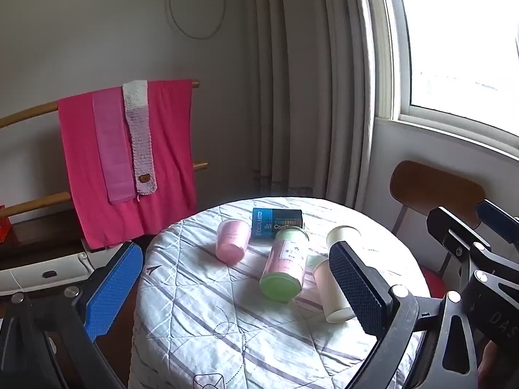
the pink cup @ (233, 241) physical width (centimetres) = 6.0
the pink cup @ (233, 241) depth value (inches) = 15.7
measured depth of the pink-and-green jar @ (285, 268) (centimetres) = 30.7
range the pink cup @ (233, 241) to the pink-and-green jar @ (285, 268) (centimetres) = 12.2
